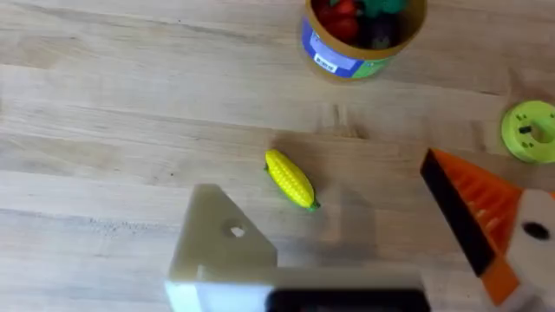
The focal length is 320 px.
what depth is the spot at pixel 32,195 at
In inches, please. 15 inches
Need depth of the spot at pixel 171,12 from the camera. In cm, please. 48 centimeters
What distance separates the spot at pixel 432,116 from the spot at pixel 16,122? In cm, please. 57 centimeters
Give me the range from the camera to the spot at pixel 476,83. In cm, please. 49 centimeters
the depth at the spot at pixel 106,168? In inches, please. 16 inches
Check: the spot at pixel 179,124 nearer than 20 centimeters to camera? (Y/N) N
